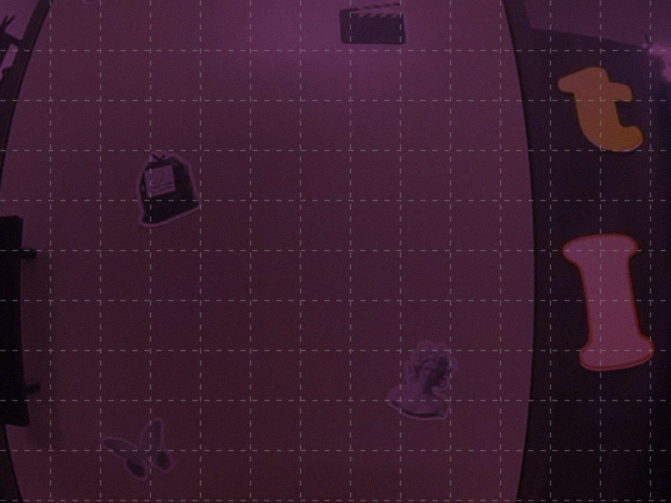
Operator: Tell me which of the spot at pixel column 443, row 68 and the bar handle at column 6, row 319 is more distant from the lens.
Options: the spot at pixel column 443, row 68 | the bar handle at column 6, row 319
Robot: the spot at pixel column 443, row 68
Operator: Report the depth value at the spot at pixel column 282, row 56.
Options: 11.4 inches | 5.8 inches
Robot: 11.4 inches
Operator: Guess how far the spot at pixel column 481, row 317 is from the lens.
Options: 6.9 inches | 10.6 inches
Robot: 10.6 inches
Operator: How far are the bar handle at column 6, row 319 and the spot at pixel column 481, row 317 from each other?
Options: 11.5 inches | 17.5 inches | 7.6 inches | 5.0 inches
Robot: 11.5 inches
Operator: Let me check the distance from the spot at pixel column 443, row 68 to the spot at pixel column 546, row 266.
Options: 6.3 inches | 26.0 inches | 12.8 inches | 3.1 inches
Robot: 6.3 inches
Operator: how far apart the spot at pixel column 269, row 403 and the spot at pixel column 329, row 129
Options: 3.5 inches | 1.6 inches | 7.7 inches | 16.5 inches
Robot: 7.7 inches
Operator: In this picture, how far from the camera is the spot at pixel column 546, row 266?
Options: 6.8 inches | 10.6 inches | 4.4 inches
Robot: 10.6 inches
